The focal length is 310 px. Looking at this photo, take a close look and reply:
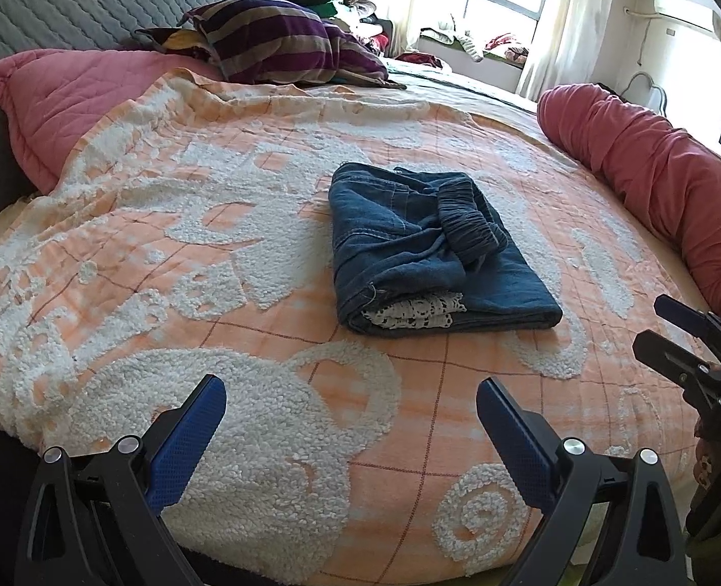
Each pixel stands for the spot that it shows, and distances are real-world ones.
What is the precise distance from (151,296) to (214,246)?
76 mm

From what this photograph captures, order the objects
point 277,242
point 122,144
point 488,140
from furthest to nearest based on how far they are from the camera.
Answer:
point 488,140
point 122,144
point 277,242

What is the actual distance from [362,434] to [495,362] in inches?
4.37

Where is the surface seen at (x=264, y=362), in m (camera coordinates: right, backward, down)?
(-0.060, -0.185, 0.043)

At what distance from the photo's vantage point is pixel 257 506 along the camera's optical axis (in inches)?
5.03

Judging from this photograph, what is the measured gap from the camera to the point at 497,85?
222.0 cm

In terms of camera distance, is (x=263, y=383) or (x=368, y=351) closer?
(x=263, y=383)

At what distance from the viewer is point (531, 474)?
0.066 m

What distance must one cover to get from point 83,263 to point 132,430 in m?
0.178

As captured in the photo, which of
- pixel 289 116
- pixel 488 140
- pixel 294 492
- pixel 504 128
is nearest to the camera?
pixel 294 492

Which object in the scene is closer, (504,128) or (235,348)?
(235,348)

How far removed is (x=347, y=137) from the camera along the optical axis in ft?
1.507

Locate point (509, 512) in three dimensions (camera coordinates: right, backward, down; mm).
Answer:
(91, -137, 131)

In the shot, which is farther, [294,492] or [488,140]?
[488,140]

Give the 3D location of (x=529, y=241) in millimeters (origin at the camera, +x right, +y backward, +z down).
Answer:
(205, -337, -62)

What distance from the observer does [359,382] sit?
0.607ft

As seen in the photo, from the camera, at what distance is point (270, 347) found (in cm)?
19.3

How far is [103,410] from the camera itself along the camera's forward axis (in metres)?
0.132

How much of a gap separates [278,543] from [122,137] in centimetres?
50.7

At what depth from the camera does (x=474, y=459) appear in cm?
15.8

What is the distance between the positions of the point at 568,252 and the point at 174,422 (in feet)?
1.456

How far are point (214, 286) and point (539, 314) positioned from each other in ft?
0.845

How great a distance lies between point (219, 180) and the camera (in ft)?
1.073
